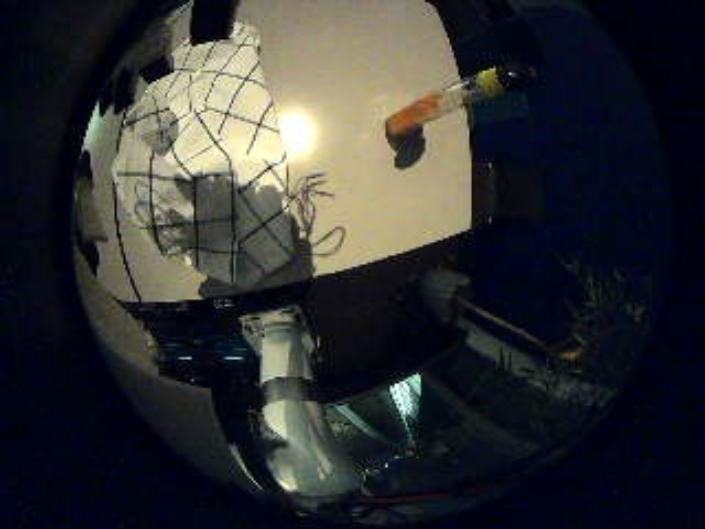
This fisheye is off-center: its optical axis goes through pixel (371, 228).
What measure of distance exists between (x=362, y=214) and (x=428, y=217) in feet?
0.510

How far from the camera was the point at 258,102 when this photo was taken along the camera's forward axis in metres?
0.162

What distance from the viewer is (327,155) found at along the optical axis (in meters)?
0.237

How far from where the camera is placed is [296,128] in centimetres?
21.0

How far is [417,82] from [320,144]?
266 millimetres

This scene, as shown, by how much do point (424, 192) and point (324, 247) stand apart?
22.4cm

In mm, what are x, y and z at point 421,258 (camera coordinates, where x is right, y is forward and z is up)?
(487, 1572, -365)

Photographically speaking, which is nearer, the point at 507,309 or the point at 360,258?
the point at 360,258

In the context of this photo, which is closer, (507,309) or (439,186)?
(439,186)

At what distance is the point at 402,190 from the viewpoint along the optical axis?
30.7 cm

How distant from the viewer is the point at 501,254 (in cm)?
129.1

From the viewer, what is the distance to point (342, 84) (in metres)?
0.224

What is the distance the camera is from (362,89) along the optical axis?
24.1cm

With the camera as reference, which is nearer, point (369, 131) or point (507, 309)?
point (369, 131)

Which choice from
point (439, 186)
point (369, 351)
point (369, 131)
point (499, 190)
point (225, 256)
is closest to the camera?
point (225, 256)

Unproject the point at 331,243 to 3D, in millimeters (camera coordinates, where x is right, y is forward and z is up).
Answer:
(-67, 263, -35)

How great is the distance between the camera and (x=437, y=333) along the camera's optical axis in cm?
192.0

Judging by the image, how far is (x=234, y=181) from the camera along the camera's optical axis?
6.82 inches

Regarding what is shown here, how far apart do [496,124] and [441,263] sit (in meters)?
1.464

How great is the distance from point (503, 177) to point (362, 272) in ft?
4.405

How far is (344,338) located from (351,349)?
0.656 feet

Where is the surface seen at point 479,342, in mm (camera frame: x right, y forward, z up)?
(1382, 1574, -1566)

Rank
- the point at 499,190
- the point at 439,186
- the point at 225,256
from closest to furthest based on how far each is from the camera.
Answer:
1. the point at 225,256
2. the point at 439,186
3. the point at 499,190
